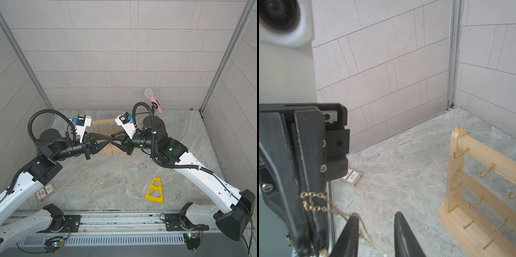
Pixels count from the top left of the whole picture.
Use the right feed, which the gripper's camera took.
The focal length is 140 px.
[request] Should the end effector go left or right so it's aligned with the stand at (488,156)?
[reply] Right, I think.
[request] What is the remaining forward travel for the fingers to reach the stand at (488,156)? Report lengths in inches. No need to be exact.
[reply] About 5 in.
